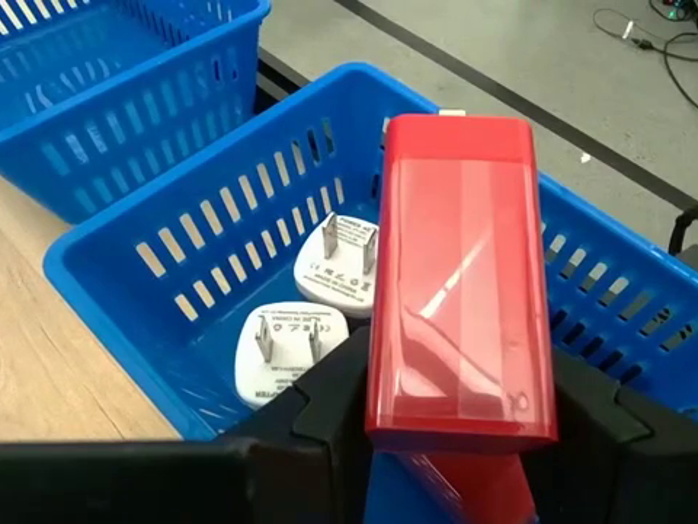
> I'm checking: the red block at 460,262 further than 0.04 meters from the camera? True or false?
true
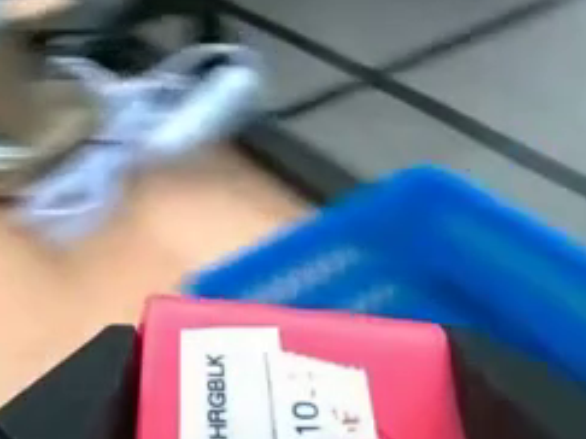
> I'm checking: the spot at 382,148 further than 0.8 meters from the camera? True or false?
true
